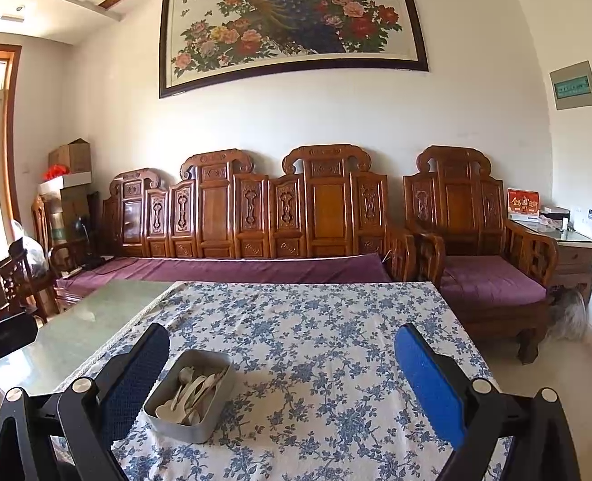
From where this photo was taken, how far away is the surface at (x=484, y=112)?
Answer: 54 inches.
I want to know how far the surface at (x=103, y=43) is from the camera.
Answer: 62 inches.
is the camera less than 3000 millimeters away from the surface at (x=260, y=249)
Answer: Yes.
